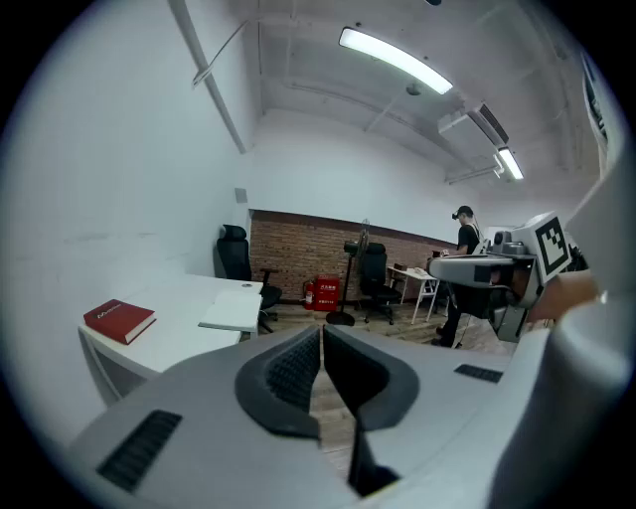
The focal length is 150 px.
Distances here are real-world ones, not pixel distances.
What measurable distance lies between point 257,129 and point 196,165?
1.509 m

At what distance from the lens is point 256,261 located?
210.7 centimetres

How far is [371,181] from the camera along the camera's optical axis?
2.142 meters

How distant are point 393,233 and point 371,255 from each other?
685 mm

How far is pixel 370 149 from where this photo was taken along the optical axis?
6.869 ft

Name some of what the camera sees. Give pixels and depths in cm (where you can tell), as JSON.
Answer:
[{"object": "black office chair", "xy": [234, 257], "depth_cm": 148.5}, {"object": "notebook", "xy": [232, 310], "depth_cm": 54.3}, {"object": "red box", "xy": [325, 293], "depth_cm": 213.1}, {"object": "red book", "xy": [119, 321]}]

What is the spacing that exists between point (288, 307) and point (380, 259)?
61.99 inches

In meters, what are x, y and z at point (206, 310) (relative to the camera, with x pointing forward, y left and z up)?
(0.521, 0.474, -0.241)

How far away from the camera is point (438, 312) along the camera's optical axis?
222.9cm

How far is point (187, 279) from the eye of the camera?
0.762 metres

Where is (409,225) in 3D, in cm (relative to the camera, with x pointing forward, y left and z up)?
(236.1, -159.2, 49.8)

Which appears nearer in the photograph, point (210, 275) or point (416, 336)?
point (210, 275)

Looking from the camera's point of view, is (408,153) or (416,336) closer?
(416,336)

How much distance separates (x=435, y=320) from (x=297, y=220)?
108.04 inches

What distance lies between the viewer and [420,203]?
7.773ft

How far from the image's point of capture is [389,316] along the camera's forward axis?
1996 millimetres

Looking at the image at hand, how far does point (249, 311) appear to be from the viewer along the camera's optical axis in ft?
1.857

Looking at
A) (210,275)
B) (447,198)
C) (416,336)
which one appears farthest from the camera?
(447,198)
